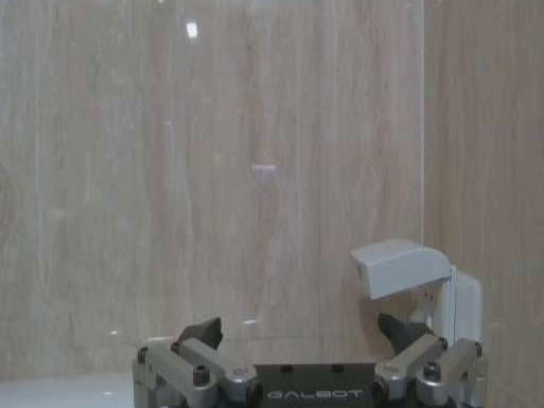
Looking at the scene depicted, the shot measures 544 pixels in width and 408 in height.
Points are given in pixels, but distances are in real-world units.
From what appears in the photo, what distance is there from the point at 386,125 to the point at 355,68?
0.088 m

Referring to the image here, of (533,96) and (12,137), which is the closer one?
(533,96)

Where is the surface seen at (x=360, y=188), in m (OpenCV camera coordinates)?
(0.144, -0.019, 0.555)

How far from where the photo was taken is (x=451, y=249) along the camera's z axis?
0.501 m

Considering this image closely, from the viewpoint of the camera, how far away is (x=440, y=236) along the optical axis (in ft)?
1.752

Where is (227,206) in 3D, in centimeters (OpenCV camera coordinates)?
(-6.9, 0.3, 54.3)

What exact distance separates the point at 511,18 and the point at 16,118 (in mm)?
684

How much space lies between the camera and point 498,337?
0.402 m

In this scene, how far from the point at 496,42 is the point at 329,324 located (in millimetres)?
370

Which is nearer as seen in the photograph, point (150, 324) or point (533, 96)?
point (533, 96)

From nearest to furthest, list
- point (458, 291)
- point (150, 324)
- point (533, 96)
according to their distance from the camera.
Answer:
1. point (533, 96)
2. point (458, 291)
3. point (150, 324)

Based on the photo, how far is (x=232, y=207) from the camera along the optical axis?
0.543m

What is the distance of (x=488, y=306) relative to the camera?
16.42 inches

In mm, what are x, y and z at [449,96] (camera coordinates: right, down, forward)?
(270, -122, 510)

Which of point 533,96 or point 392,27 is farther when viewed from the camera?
point 392,27

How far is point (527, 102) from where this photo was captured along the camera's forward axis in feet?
1.200

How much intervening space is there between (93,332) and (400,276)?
44.5 centimetres

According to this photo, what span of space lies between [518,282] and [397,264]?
135 millimetres

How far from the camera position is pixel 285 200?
548 millimetres

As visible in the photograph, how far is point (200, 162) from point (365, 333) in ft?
1.085

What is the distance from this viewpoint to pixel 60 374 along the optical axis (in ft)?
1.679

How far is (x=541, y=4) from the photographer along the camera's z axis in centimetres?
35.0

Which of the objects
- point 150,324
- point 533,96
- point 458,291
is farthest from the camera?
point 150,324
